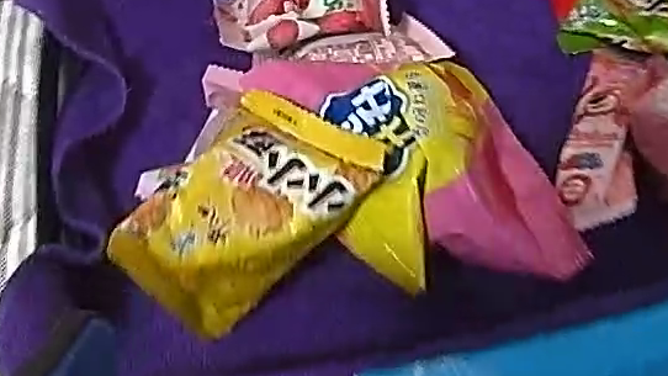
Based on the image, is the yellow crinkled snack packet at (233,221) more than 4.4in across? Answer: no
Tell me which way the purple terry towel at (123,9) should move sideways to be centred in the frame. Answer: right
To be horizontally centred in the wrist-camera photo, does the yellow crinkled snack packet need to move right or left? Answer: right
